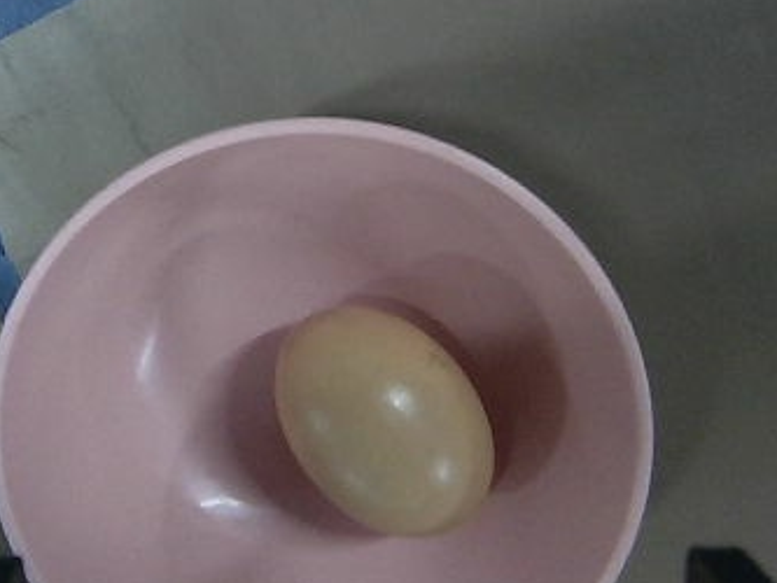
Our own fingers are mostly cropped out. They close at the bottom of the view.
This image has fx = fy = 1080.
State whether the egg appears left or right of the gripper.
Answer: Looks like right.
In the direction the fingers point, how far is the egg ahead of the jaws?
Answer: Around 79mm forward.
